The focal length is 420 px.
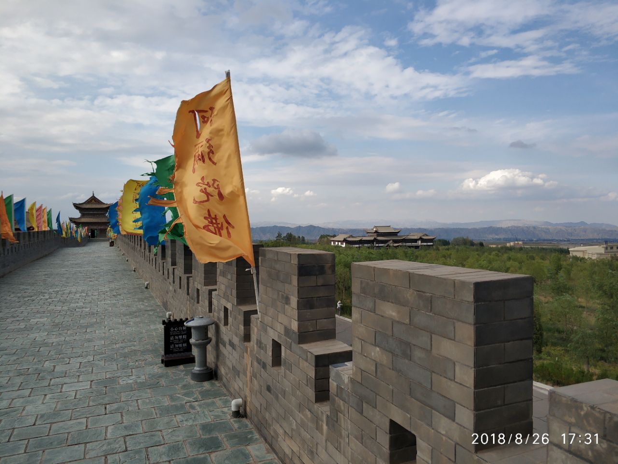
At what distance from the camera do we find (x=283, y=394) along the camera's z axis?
4.86 metres

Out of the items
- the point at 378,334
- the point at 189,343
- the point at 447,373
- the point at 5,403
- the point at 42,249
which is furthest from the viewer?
the point at 42,249

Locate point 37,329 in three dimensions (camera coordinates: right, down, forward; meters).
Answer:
(-7.18, 2.58, 11.08)

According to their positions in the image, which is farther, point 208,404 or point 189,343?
point 189,343

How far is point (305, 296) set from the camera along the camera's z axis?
14.8 feet

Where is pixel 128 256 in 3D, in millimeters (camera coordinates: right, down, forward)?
(-13387, 1834, 31014)

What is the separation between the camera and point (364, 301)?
10.9ft

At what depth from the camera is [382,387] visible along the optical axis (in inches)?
123

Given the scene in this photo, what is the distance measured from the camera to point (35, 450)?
5101mm

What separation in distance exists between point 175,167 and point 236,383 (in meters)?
3.42

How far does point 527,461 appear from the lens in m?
2.21

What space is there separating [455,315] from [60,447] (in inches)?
206

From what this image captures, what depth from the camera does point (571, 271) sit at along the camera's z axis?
28.7 meters

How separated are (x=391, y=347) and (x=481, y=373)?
2.57 feet

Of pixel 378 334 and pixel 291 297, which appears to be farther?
pixel 291 297

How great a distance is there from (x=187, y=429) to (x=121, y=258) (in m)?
31.4

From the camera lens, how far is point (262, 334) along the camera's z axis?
18.0ft

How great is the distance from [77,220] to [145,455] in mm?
83290

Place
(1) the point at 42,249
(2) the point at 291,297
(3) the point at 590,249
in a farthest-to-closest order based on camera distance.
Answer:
(3) the point at 590,249 → (1) the point at 42,249 → (2) the point at 291,297

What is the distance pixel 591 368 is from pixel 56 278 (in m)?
24.0

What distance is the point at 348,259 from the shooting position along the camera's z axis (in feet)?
91.5

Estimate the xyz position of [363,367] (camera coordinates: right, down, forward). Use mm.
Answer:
(431, 1081, 3349)
